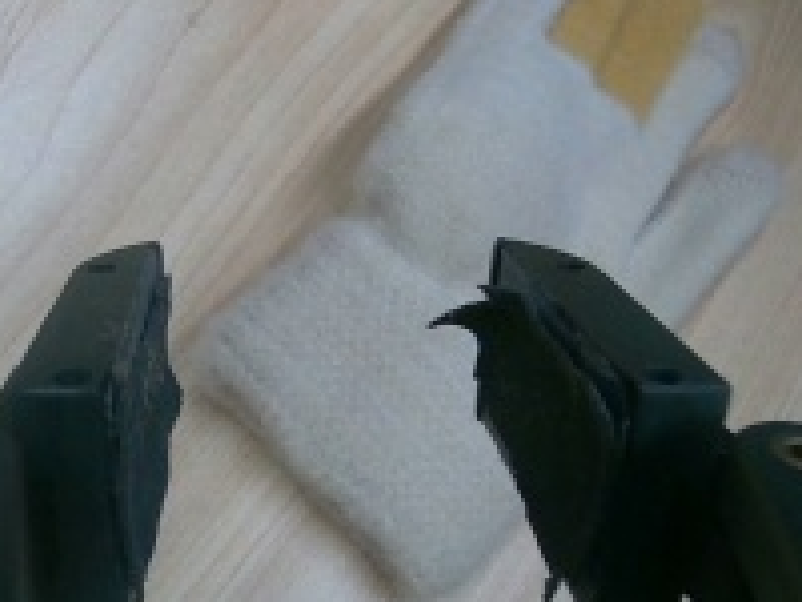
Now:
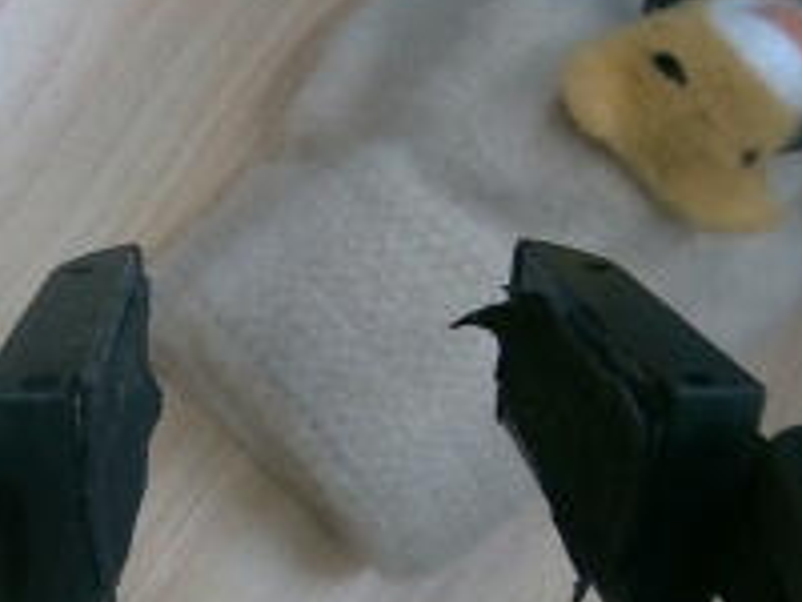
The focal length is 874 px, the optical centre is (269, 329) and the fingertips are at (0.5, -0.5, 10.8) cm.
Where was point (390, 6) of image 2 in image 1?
[454, 69]
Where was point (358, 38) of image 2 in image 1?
[423, 100]
